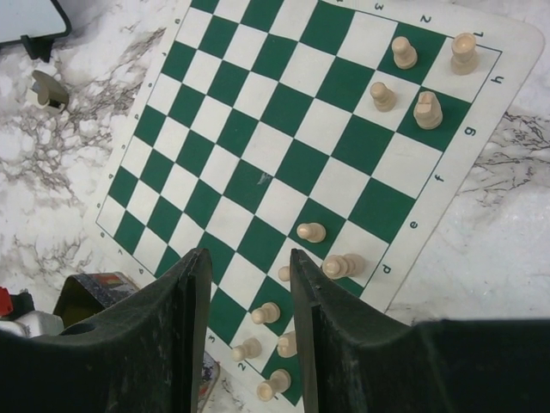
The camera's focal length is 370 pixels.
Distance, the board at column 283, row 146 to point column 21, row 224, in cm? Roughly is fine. The distance is about 41 centimeters.
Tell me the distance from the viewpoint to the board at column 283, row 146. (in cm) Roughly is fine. Looks like 32 centimeters.
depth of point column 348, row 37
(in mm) Close to 301 millimeters.
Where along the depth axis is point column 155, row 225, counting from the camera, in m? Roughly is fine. Depth: 0.38 meters.
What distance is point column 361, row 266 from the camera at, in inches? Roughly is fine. It's roughly 11 inches from the lens.
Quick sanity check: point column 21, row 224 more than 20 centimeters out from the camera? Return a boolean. True
